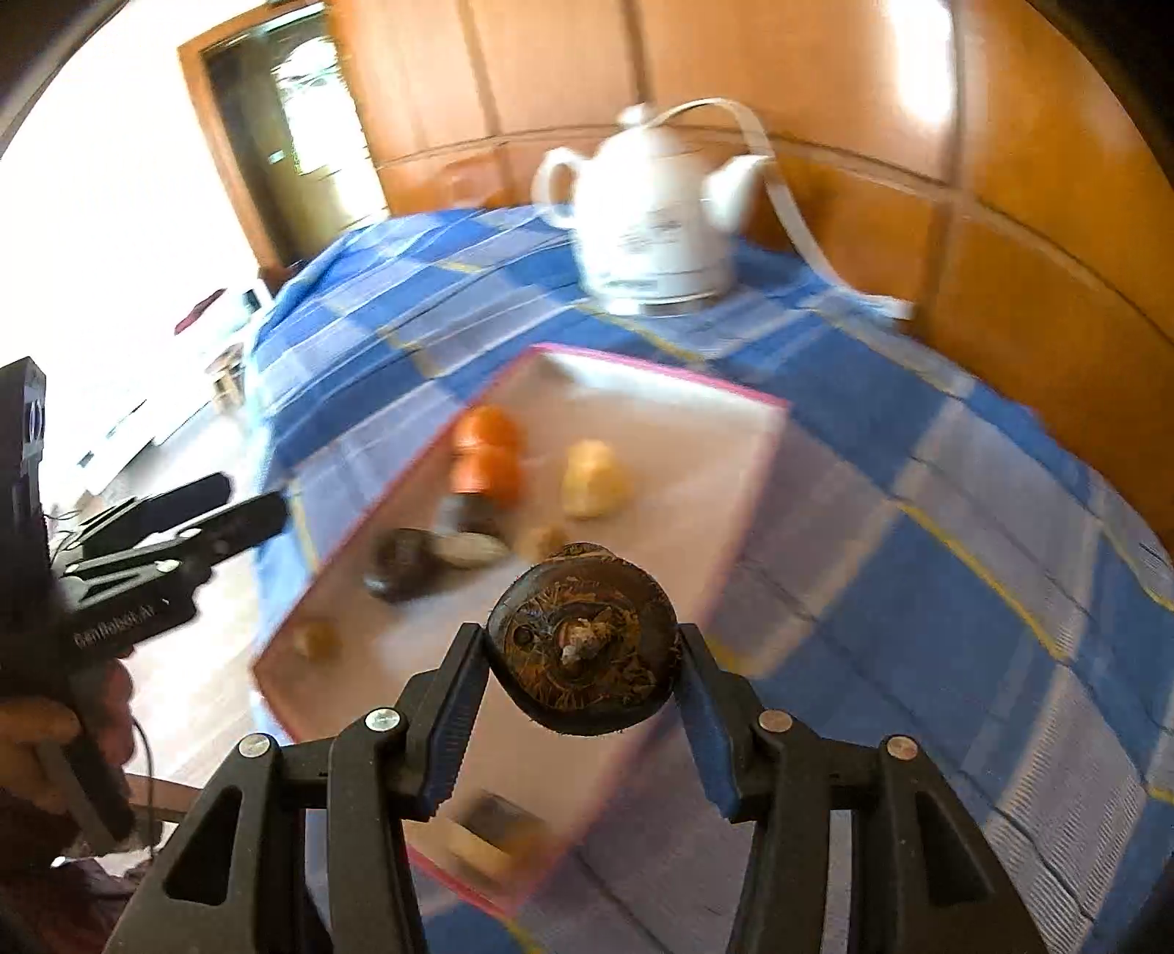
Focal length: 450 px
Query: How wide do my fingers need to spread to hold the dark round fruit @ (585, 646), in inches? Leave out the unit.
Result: 1.8
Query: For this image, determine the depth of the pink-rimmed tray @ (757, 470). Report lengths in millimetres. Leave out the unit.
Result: 221
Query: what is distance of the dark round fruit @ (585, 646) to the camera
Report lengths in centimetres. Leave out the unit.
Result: 9.6
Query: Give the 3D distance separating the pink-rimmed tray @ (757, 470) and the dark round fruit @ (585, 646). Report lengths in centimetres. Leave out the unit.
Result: 16.4
